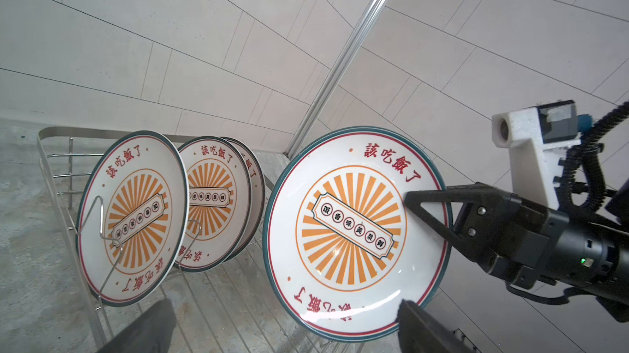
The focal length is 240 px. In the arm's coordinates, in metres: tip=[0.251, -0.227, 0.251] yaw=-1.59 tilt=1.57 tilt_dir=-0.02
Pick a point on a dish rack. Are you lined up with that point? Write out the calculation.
Dish rack: pixel (236, 333)
Spot straight below the gripper: below the picture
Gap right in the picture ≈ 0.058 m
Gap up in the picture ≈ 0.141 m
Picture right, in the arm's axes = (cos(yaw), sin(yaw)) = (cos(-1.59), sin(-1.59)) = (-0.019, -1.000)
Picture up, in the arm's axes = (-sin(yaw), cos(yaw)) = (1.000, -0.019)
Move = gap right * picture right + gap up * picture up = 0.058 * (-0.019, -1.000) + 0.141 * (1.000, -0.019) = (0.140, -0.061) m
New position = tip + move = (0.251, -0.227) + (0.140, -0.061) = (0.391, -0.288) m
Length of the move = sqrt(0.140^2 + (-0.061)^2) = 0.153 m
Lined up (within 0.02 m)? 0.153 >= 0.02, so no
